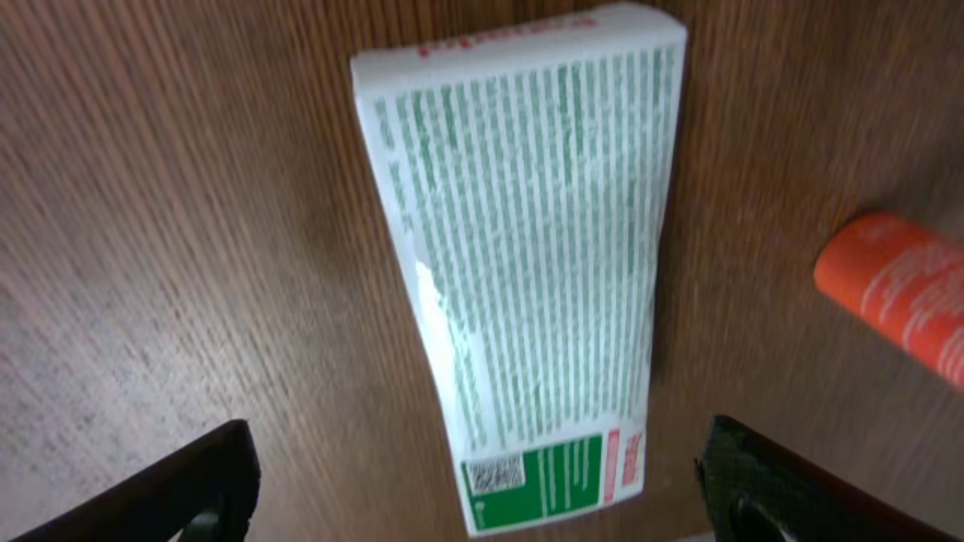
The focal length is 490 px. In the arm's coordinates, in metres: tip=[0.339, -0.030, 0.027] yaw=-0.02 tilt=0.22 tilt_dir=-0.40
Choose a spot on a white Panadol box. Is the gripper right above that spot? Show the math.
White Panadol box: at (517, 115)
Where the gripper would land: (469, 408)
Error right in the picture ≈ 0.008 m
Error up in the picture ≈ 0.060 m
Picture right, in the arm's axes = (cos(yaw), sin(yaw)) = (cos(-0.02), sin(-0.02)) = (1.000, -0.020)
Picture up, in the arm's axes = (-sin(yaw), cos(yaw)) = (0.020, 1.000)
Move = error right * picture right + error up * picture up = 0.008 * (1.000, -0.020) + 0.060 * (0.020, 1.000) = (0.009, 0.060) m
Target = tip + move = (0.339, -0.030) + (0.009, 0.060) = (0.348, 0.030) m
Length of the move = sqrt(0.009^2 + 0.060^2) = 0.061 m
Lined up (within 0.02 m)? 0.061 >= 0.02, so no
